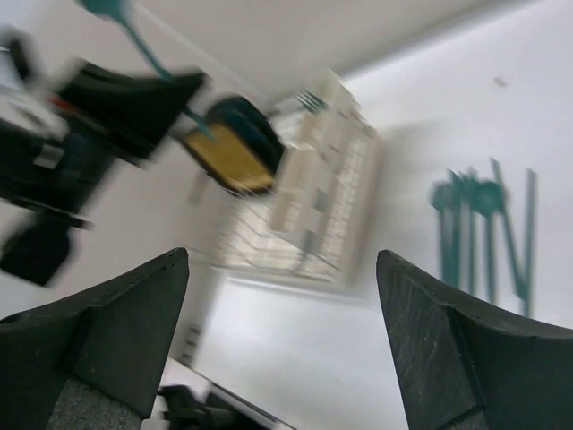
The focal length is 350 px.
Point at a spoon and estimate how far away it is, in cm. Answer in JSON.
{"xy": [488, 197], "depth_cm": 43.3}
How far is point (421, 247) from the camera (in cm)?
47.0
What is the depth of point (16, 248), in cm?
31.9
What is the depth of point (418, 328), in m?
0.10
